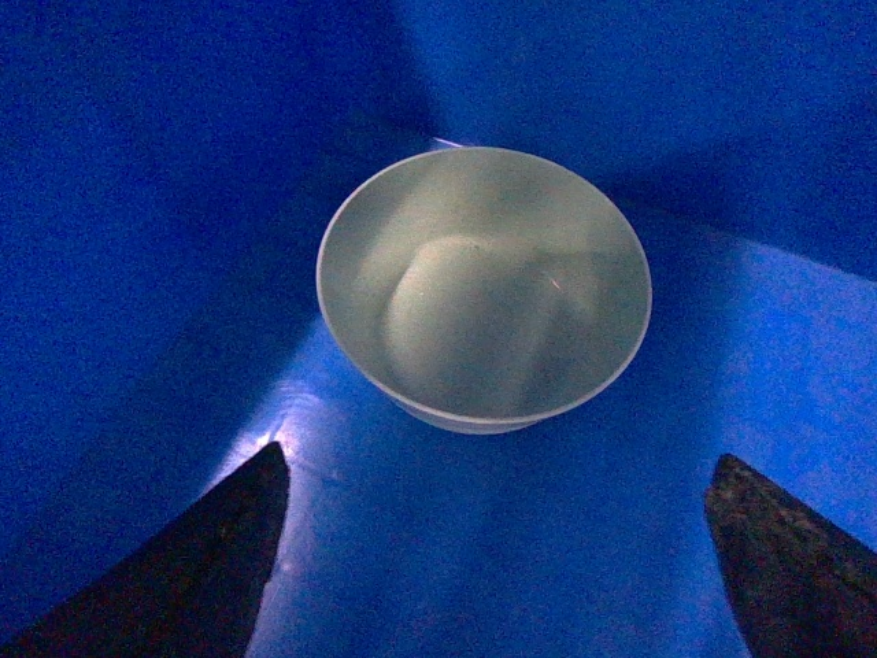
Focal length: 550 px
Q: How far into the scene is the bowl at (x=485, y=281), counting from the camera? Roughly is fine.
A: ~10 inches.
